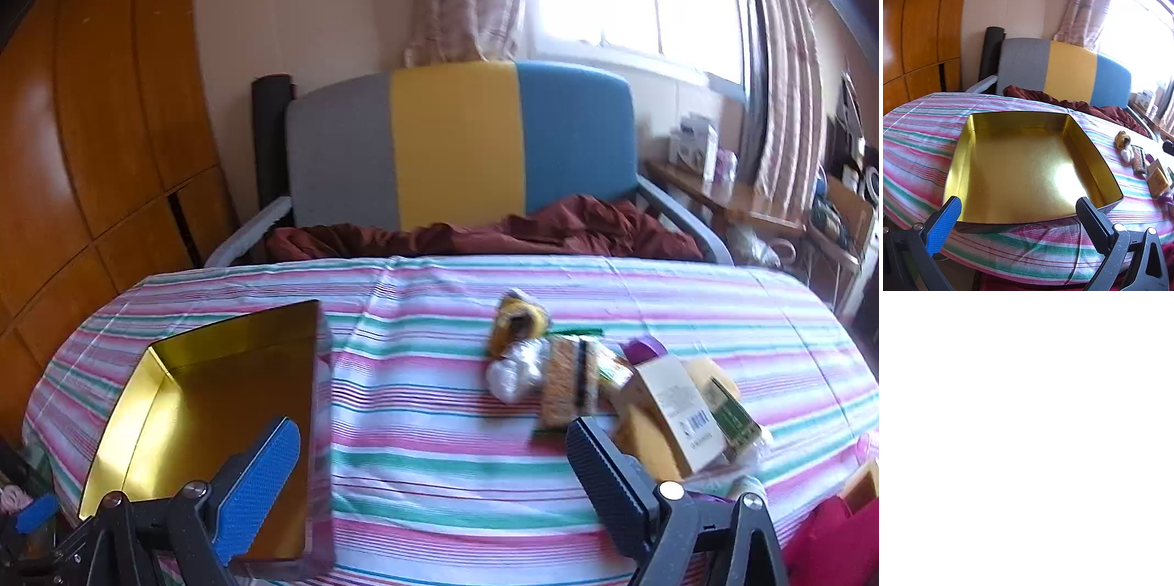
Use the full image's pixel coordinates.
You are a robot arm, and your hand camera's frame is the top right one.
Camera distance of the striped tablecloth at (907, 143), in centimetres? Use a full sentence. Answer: The range from the camera to the striped tablecloth at (907, 143) is 28.0 centimetres.
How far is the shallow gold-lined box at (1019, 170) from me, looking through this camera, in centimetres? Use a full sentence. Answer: The shallow gold-lined box at (1019, 170) is at a depth of 26.4 centimetres.
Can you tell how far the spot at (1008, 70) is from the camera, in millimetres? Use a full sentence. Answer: From the lens, the spot at (1008, 70) is about 950 millimetres away.
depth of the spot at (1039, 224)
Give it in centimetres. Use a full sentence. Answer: The spot at (1039, 224) has a depth from the camera of 15.4 centimetres.
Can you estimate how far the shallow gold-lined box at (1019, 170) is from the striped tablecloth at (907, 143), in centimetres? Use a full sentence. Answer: Taking depth into account, the striped tablecloth at (907, 143) and the shallow gold-lined box at (1019, 170) are 33.3 centimetres apart.
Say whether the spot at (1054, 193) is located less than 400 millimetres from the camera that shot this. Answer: Yep.
